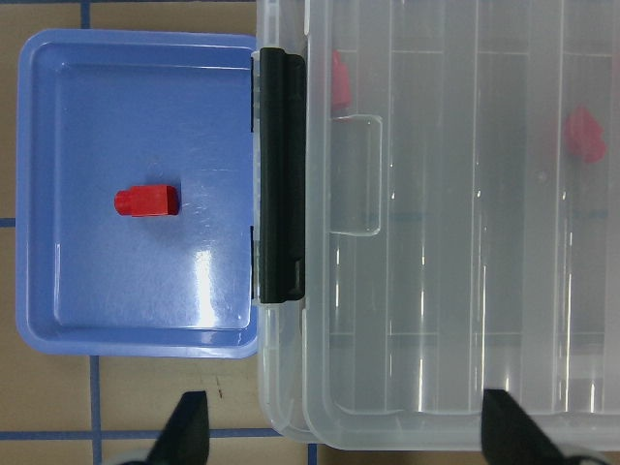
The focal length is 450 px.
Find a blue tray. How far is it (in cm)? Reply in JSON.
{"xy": [121, 110], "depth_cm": 48.1}
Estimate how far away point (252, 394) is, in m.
0.492
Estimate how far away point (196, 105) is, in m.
0.482
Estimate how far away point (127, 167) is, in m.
0.483
